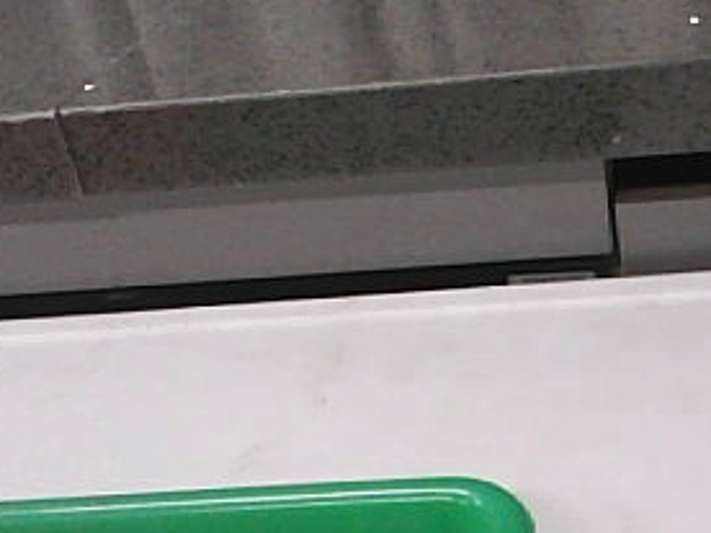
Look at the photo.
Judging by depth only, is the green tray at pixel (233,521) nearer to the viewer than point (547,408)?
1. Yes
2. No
1
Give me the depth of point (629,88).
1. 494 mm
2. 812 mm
1
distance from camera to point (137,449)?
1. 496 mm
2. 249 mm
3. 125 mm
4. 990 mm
1
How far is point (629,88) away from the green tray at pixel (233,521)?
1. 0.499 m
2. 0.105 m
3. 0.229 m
3
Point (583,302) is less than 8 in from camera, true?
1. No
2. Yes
1
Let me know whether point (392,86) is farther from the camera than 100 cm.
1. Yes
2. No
2
